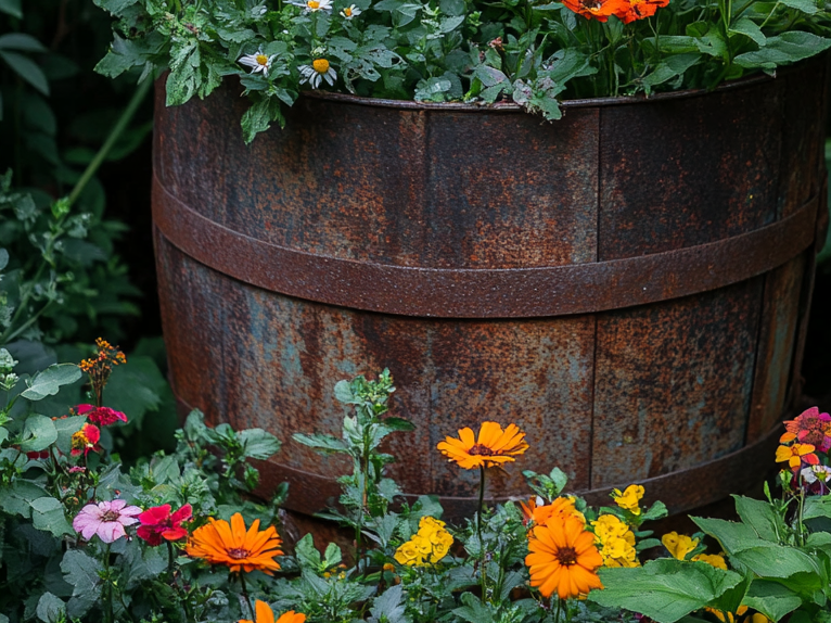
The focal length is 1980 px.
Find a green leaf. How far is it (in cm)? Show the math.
Location: (665, 588)
Opposite edges: (589, 594), (741, 581)
Size in pixels = √((741 − 589)² + (594 − 581)²) = 153 px
Physical size ≈ 12.3 cm
Depth = focal length × physical size ÷ size in pixels = 1980 × 12.3 ÷ 153 = 159.2 cm
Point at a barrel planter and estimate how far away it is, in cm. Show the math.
Location: (503, 276)
Opposite edges: (160, 270), (806, 282)
Size in pixels = √((806 − 160)² + (282 − 270)²) = 646 px
Physical size ≈ 57.9 cm
Depth = focal length × physical size ÷ size in pixels = 1980 × 57.9 ÷ 646 = 177.5 cm
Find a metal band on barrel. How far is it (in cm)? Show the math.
Location: (484, 283)
Opposite edges: (164, 237), (805, 249)
Size in pixels = √((805 − 164)² + (249 − 237)²) = 641 px
Physical size ≈ 56.8 cm
Depth = focal length × physical size ÷ size in pixels = 1980 × 56.8 ÷ 641 = 175.5 cm
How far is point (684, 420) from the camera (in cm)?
183.4
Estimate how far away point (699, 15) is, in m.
1.81
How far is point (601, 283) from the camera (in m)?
1.74
